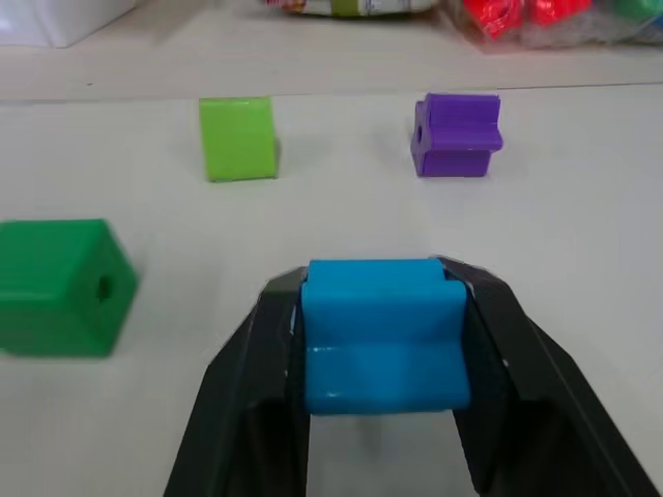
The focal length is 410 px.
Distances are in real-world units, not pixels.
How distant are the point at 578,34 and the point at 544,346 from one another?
0.33 meters

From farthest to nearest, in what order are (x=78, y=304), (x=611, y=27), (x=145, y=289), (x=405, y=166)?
1. (x=611, y=27)
2. (x=405, y=166)
3. (x=145, y=289)
4. (x=78, y=304)

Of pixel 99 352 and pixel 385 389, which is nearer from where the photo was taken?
pixel 385 389

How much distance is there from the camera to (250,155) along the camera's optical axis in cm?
18.2

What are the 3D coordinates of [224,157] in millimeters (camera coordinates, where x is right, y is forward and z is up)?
(-48, 181, 39)

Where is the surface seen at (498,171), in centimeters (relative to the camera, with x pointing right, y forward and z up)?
(8.3, 19.9, 3.7)

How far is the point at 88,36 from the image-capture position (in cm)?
33.5

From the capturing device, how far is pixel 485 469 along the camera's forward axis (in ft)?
0.21

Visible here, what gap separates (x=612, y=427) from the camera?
0.189 ft

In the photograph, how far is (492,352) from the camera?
0.06 m

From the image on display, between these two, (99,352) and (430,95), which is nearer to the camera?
(99,352)

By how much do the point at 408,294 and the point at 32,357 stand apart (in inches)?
4.71

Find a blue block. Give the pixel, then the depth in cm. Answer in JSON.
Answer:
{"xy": [383, 331], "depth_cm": 7.3}

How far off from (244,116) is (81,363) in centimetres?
11.1

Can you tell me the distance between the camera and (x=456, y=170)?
0.19 meters

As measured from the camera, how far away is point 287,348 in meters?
0.06

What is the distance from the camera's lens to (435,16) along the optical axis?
1.222 ft

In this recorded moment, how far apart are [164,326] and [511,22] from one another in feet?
1.01
